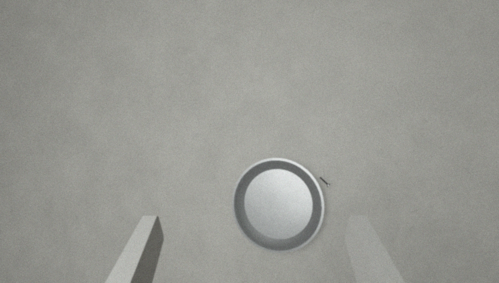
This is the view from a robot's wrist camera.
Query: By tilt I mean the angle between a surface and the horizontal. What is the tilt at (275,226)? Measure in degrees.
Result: About 0°
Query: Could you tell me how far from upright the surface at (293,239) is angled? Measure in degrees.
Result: About 60°
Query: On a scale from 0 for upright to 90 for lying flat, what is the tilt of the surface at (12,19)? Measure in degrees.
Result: About 90°
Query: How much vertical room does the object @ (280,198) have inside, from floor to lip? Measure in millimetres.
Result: About 12 millimeters
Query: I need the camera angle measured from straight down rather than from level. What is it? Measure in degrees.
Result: About 16°
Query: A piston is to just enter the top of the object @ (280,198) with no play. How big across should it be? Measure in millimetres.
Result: About 135 millimeters
